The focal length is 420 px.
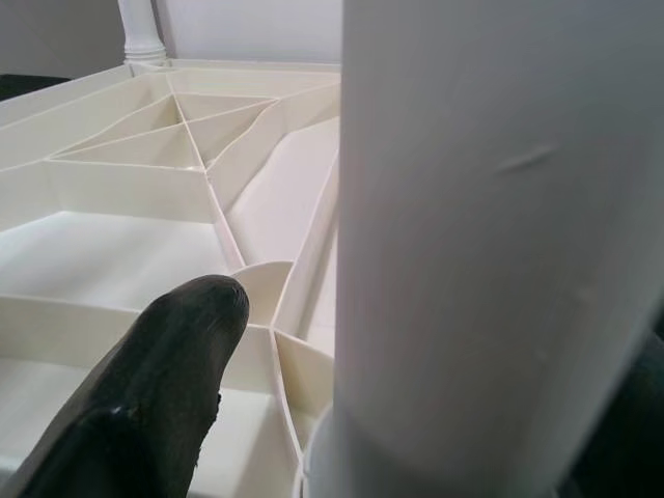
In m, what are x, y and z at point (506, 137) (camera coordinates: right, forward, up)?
(0.019, 0.045, 0.011)

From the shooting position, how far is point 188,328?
0.229ft

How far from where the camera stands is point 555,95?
43 millimetres

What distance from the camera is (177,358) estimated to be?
64 millimetres

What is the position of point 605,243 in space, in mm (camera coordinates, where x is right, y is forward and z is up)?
(32, 49, 0)

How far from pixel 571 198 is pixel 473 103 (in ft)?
0.049

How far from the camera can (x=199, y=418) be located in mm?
69

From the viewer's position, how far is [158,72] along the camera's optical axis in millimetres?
460

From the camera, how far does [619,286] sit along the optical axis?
52mm

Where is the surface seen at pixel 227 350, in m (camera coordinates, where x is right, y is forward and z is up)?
(-0.021, 0.086, -0.022)

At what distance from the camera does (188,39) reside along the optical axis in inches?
19.71

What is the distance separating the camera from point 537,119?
0.145 feet

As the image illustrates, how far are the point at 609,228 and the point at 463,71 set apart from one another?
0.024 meters

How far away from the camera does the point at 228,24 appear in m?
0.479
